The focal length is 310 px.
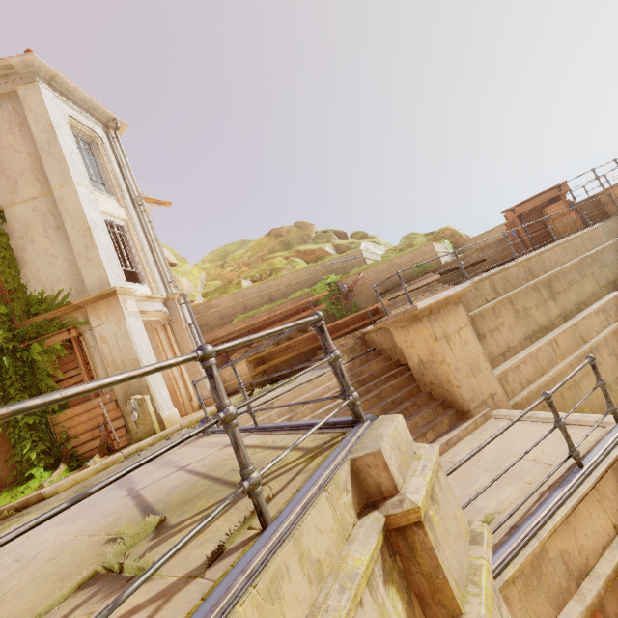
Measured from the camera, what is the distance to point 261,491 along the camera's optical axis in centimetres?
162

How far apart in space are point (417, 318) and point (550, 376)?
4045 mm

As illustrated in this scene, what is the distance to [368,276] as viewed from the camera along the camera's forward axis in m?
15.5

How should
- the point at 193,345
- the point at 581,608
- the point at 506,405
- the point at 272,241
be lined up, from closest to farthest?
the point at 581,608 < the point at 506,405 < the point at 193,345 < the point at 272,241

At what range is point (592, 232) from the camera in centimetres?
1028

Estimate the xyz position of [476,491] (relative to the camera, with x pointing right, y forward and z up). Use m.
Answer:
(2.27, 4.19, -2.47)

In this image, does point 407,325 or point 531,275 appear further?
point 531,275

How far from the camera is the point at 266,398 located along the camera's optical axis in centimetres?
796

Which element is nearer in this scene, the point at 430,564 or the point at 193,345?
the point at 430,564

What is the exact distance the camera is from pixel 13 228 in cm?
972

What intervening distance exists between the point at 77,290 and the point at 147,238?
373 centimetres

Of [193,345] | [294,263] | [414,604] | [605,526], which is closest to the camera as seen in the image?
[414,604]

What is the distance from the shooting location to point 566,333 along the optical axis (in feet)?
27.0

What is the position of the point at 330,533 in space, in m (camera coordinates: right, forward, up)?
(0.12, 1.64, -1.19)

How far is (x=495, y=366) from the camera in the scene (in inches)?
290

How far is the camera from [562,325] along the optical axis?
844 cm

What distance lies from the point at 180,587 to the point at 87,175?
13.6m

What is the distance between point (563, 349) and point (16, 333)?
15.1m

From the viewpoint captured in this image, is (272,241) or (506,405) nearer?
(506,405)

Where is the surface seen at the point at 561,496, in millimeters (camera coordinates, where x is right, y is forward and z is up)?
(2780, 3402, -2068)

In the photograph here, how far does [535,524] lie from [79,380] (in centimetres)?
1099

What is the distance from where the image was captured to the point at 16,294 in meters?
9.27

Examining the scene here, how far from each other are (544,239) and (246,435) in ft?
46.9
